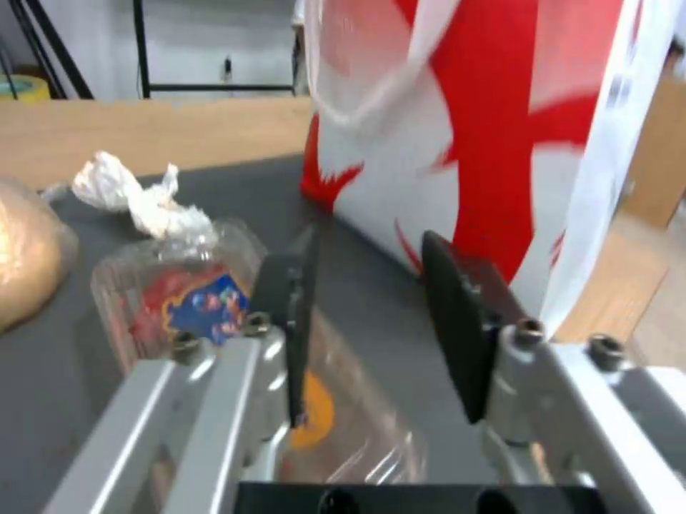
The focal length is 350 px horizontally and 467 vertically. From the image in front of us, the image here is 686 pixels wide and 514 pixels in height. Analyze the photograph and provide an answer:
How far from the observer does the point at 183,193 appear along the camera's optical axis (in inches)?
14.57

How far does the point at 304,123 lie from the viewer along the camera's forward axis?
2.056 ft

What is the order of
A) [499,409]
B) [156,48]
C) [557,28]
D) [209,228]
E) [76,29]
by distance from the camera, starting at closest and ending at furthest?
1. [499,409]
2. [557,28]
3. [209,228]
4. [76,29]
5. [156,48]

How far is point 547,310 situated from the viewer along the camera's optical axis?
0.835 feet

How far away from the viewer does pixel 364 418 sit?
215mm

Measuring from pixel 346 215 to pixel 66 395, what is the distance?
0.791 ft

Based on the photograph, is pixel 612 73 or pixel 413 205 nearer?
pixel 612 73

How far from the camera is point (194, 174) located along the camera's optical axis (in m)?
0.408

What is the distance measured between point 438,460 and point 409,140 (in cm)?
16.0

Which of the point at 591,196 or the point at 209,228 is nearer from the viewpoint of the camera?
the point at 591,196

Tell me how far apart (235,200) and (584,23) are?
0.317m

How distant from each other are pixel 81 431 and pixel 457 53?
0.261 metres

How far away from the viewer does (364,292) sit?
303mm

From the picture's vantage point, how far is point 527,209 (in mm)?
226

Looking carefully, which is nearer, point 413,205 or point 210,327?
point 210,327

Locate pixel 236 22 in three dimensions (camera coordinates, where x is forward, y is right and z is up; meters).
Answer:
(2.948, -0.880, 1.490)

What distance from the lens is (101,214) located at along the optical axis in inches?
12.34

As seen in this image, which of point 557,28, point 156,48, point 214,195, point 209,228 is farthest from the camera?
point 156,48

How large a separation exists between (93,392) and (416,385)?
19.8cm

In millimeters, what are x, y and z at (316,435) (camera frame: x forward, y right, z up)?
(198, -14, -77)

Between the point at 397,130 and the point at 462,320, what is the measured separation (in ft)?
0.583

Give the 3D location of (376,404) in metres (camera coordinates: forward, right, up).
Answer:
(0.223, 0.023, -0.072)

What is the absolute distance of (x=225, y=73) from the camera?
119.90 inches
